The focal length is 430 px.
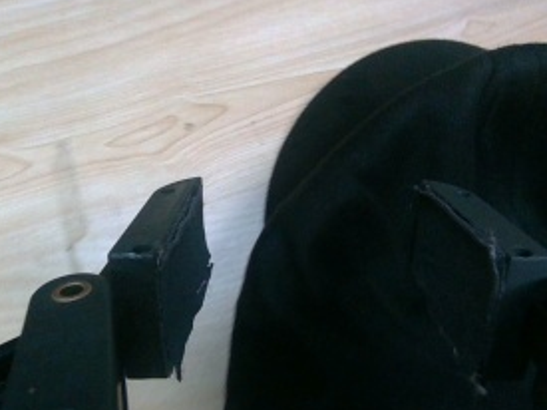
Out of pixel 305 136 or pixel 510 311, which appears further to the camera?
pixel 305 136

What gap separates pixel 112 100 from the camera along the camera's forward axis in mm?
225

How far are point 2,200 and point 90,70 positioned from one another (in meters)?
0.082

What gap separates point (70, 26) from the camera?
0.247 metres

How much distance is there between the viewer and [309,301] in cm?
16.7

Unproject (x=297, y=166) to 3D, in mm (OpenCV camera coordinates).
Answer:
(11, -18, 200)

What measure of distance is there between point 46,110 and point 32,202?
0.053m

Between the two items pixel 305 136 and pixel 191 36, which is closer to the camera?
pixel 305 136

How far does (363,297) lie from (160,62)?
164 millimetres

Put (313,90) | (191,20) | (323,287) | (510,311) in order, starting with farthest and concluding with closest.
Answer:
(191,20) > (313,90) > (323,287) > (510,311)

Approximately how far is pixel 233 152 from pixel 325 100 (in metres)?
0.052

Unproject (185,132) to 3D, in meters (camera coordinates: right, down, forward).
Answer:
(-0.044, -0.037, 0.216)

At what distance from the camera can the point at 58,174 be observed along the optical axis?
20.8 cm

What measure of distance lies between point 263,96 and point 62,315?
6.98 inches

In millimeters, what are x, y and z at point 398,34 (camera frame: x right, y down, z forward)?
(70, -95, 240)

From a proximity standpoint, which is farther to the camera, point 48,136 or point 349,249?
point 48,136

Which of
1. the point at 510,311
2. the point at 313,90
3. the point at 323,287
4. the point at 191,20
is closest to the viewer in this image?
the point at 510,311

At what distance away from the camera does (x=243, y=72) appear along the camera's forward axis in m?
0.231

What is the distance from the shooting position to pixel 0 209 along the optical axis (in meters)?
0.201

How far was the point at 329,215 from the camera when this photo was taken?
17.2cm

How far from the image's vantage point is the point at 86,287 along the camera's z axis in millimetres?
71

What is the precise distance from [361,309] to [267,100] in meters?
0.117

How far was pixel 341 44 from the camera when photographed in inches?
9.35
